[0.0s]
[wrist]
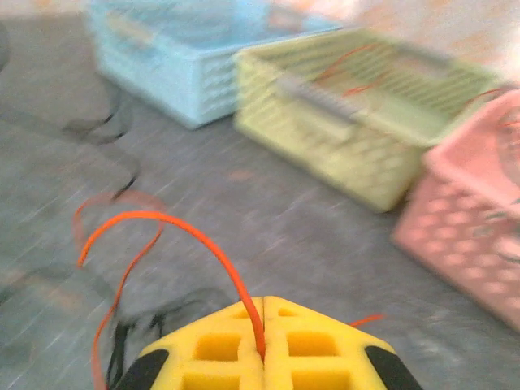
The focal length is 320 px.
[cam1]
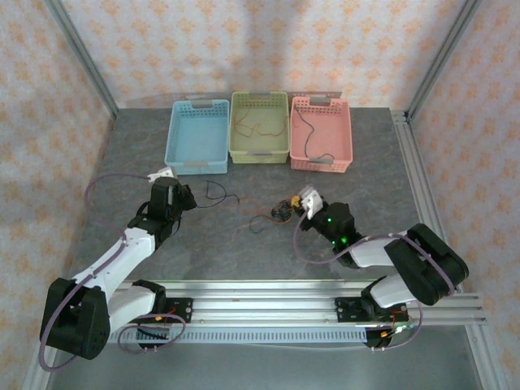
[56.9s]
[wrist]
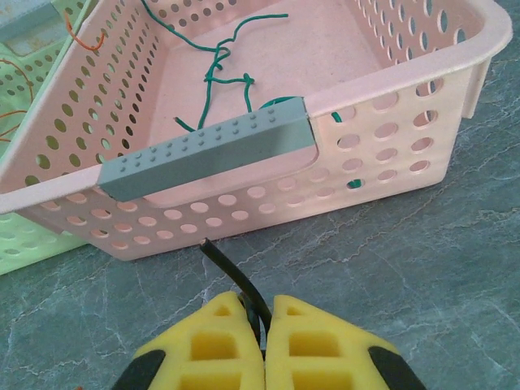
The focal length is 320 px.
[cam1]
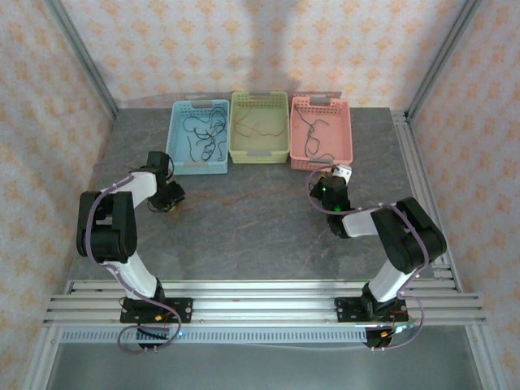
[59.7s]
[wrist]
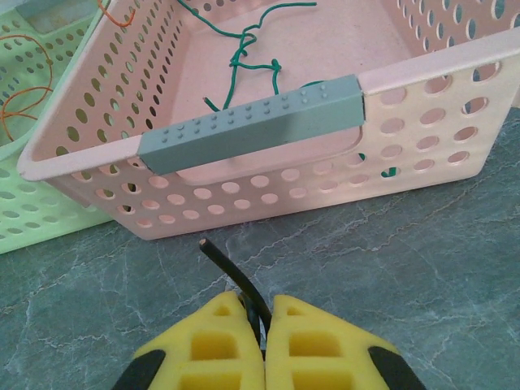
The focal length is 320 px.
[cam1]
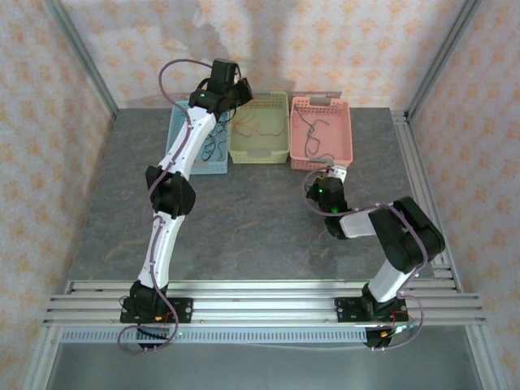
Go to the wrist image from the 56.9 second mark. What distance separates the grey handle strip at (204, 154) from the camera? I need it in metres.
0.107
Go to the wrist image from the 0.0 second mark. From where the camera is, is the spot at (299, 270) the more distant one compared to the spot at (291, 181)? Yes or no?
No
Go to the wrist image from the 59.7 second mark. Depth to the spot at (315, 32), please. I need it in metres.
0.274
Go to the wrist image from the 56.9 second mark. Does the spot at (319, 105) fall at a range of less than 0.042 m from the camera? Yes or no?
No
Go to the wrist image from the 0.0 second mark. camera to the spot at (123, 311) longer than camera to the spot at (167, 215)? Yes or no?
No
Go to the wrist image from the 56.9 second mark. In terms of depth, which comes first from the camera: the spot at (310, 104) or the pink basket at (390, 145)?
spot at (310, 104)
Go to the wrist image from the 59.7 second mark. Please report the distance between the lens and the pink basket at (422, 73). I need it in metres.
0.094
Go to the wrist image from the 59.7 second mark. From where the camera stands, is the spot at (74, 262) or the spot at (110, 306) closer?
spot at (110, 306)
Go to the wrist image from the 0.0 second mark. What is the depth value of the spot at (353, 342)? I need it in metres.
0.065
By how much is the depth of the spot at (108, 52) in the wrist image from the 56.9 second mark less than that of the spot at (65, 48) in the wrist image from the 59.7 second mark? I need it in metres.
0.127
